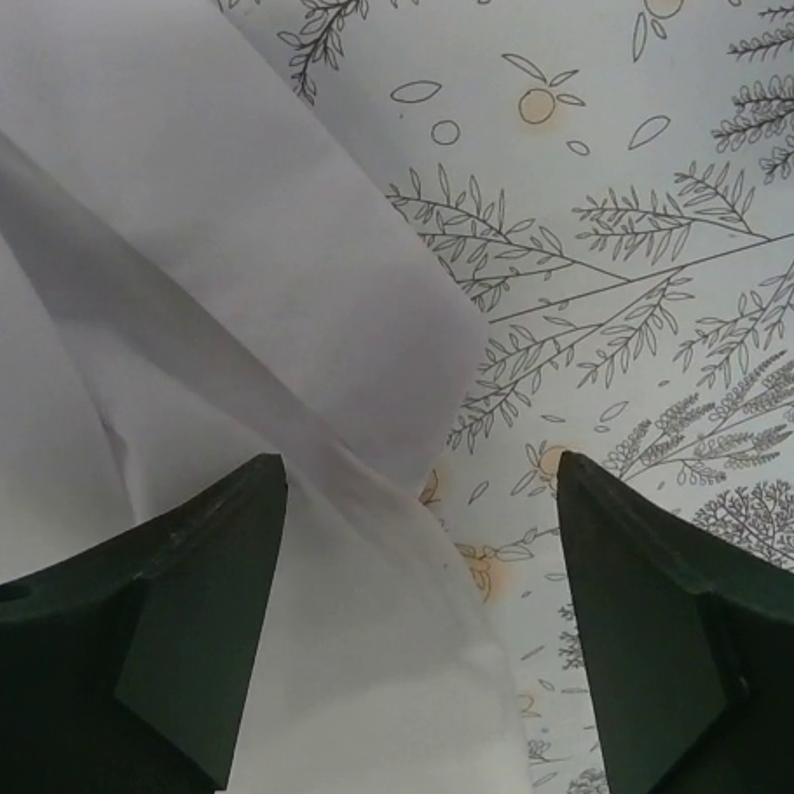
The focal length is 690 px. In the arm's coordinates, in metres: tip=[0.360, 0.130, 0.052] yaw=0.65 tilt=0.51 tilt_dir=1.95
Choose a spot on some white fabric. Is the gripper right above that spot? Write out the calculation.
White fabric: pixel (140, 283)
Going straight down, the gripper lands at: (405, 418)
Error right in the image ≈ -0.059 m
Error up in the image ≈ 0.038 m
Image right, in the arm's axes = (cos(yaw), sin(yaw)) = (cos(0.65), sin(0.65)) = (0.796, 0.605)
Image up, in the arm's axes = (-sin(yaw), cos(yaw)) = (-0.605, 0.796)
Move = error right · image right + error up · image up = -0.059 · (0.796, 0.605) + 0.038 · (-0.605, 0.796) = (-0.070, -0.005) m
New position = tip + move = (0.360, 0.130) + (-0.070, -0.005) = (0.290, 0.125) m
Distance to move = √((-0.070)² + (-0.005)²) = 0.070 m
Lined up (within 0.02 m)? 0.070 ≥ 0.02, so no
